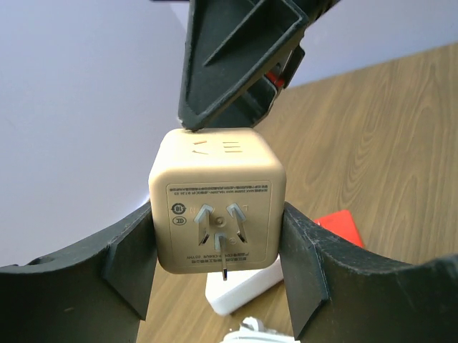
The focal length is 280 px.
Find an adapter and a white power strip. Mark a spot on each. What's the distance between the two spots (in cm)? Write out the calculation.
Adapter: at (218, 179), depth ≈ 11.3 cm
White power strip: at (226, 296), depth ≈ 31.8 cm
Offset across the image ≈ 13.6 cm
Depth offset = 31.8 - 11.3 = 20.5 cm
Straight-line distance = √(offset across the image² + depth offset²) = √(13.6² + 20.5²) = 24.6 cm
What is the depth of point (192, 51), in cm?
14.8
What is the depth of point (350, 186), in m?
0.399
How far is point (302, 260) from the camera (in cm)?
9.7
